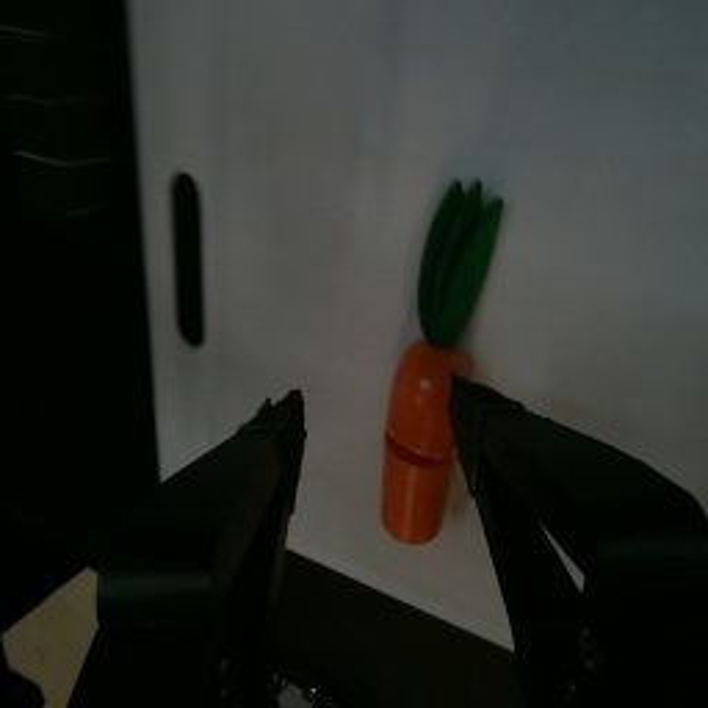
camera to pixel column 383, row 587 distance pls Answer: 10.7 in
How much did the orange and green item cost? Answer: Can't tell from the photo.
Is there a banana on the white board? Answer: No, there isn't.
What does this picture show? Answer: A dim view past two dark gripper fingers of a toy carrot with green leaves lying on a white board that has a slot near one edge.
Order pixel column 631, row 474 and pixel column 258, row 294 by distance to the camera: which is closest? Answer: pixel column 631, row 474
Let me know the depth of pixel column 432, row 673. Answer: 11.2 in
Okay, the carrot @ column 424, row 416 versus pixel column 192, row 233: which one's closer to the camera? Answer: the carrot @ column 424, row 416
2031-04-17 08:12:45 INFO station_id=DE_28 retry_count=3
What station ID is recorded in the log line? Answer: The station ID is DE_28.
